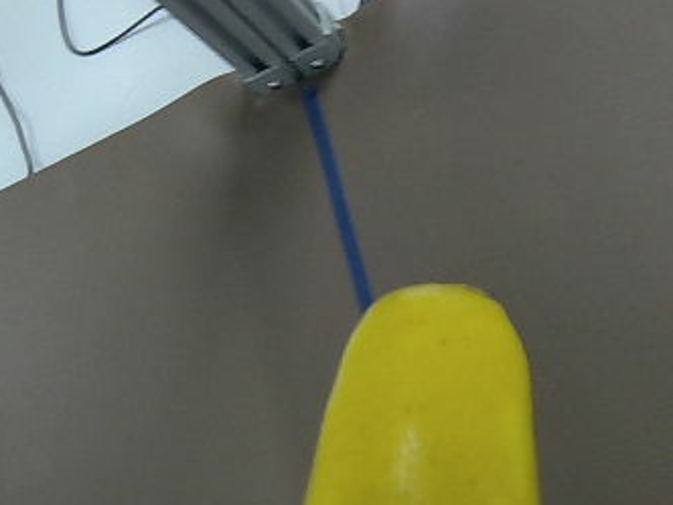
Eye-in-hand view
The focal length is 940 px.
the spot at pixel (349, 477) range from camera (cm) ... 14.2
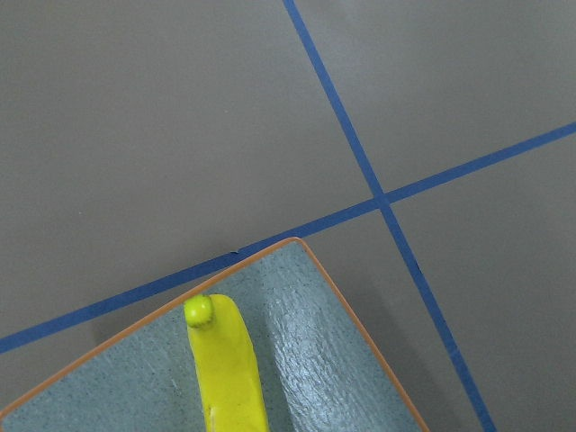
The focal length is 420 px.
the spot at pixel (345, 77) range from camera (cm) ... 39.4
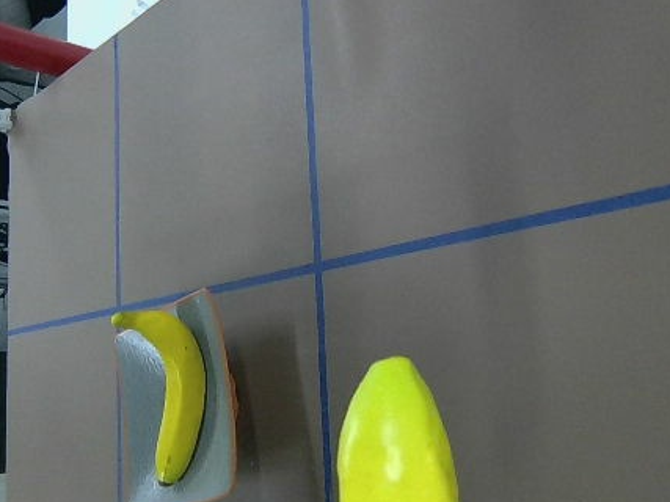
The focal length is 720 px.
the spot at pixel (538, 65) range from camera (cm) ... 56.0
